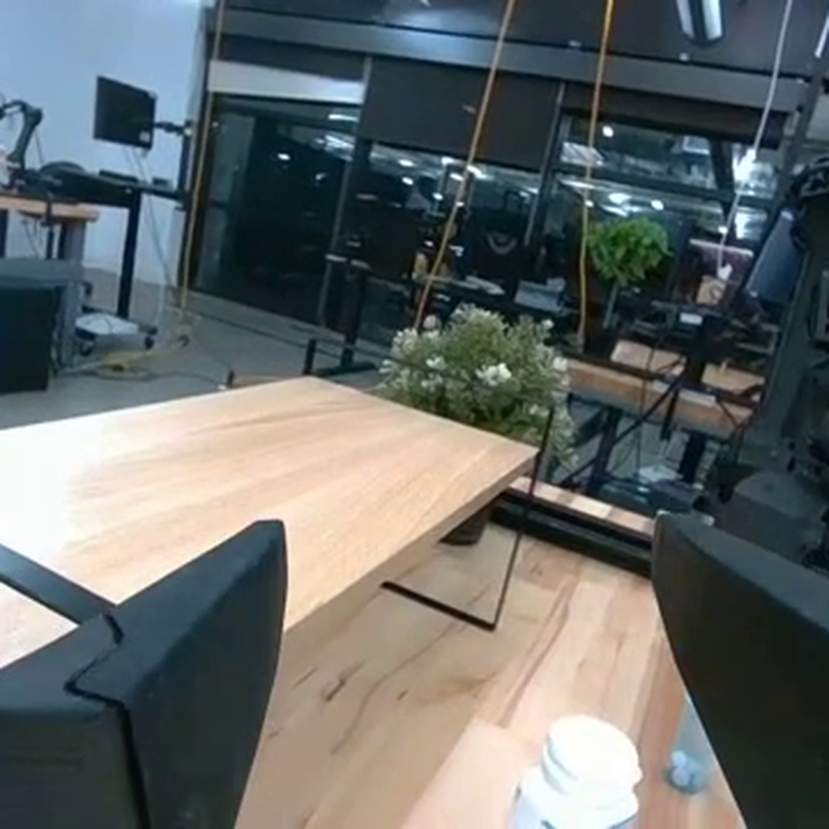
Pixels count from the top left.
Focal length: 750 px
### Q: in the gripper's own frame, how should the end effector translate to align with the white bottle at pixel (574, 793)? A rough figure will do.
right 6 centimeters / down 19 centimeters

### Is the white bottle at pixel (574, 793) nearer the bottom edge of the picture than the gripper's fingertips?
yes

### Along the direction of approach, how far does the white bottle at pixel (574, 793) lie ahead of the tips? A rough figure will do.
14 centimeters

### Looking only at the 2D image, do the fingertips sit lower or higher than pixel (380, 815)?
higher

